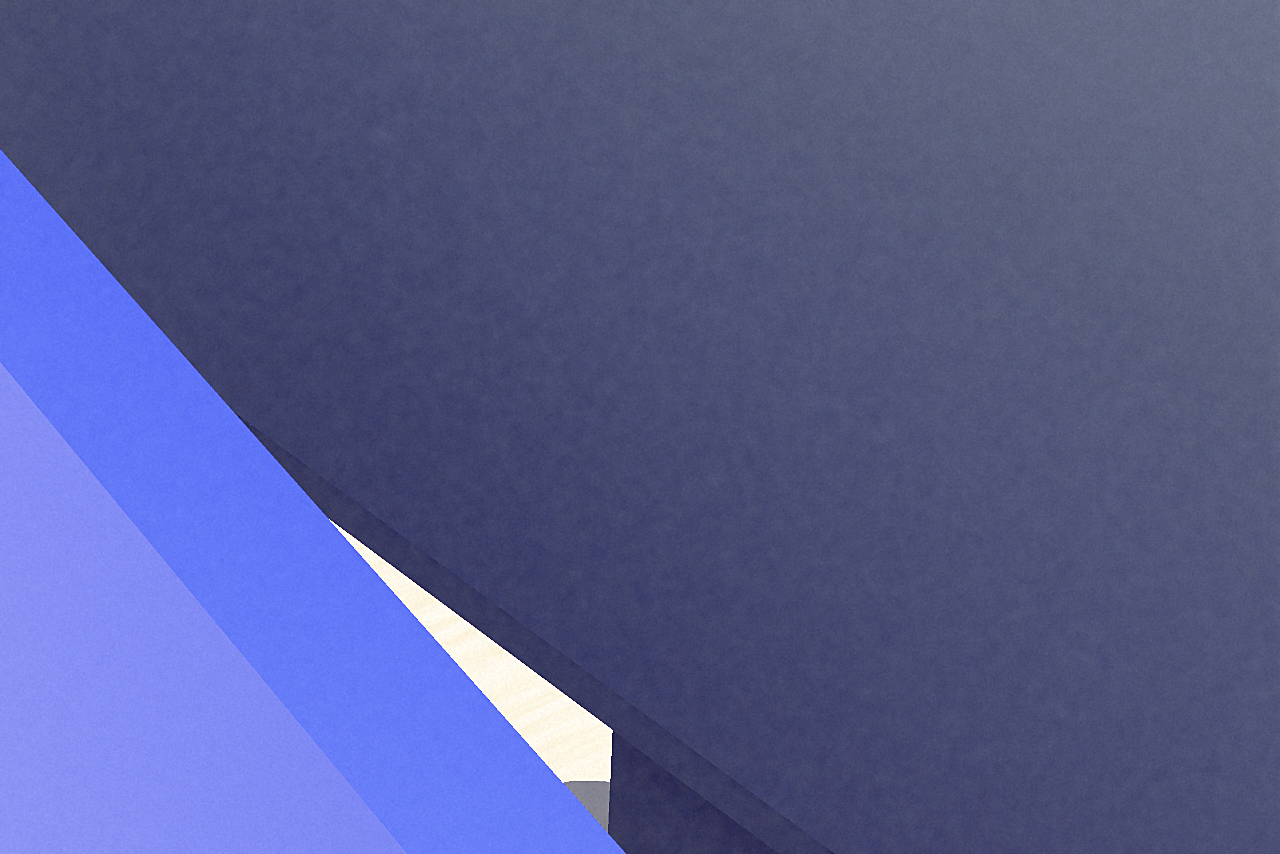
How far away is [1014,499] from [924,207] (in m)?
0.05

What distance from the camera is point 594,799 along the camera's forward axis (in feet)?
2.77

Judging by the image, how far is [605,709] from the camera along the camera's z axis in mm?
674

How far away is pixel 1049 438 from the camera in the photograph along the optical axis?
543 millimetres

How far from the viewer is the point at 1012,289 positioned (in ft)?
1.75

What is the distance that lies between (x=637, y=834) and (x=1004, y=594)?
6.22 inches

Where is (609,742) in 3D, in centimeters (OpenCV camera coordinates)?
(-0.8, 7.8, 87.4)

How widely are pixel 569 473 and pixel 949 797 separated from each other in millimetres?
94

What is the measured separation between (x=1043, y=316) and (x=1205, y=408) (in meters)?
0.03

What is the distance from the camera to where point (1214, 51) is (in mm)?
482

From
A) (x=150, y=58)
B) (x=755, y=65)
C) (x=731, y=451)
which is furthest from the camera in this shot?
(x=150, y=58)

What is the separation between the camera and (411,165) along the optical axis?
25.06 inches

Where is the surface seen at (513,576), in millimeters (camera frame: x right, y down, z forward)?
(-24, 28, 675)

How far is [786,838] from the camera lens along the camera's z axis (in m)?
0.65

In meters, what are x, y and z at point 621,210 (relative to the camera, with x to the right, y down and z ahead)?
(-0.003, -0.036, 0.597)

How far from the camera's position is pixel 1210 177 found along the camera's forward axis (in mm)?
493

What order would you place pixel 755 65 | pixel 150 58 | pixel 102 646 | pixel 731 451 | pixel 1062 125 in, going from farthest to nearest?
pixel 150 58 → pixel 731 451 → pixel 755 65 → pixel 1062 125 → pixel 102 646

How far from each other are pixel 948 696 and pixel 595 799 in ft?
0.87

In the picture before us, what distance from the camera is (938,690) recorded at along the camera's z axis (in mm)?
593

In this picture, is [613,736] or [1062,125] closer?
[1062,125]

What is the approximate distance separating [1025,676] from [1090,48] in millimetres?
120

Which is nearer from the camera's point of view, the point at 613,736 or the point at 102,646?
the point at 102,646

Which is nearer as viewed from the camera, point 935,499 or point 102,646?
point 102,646
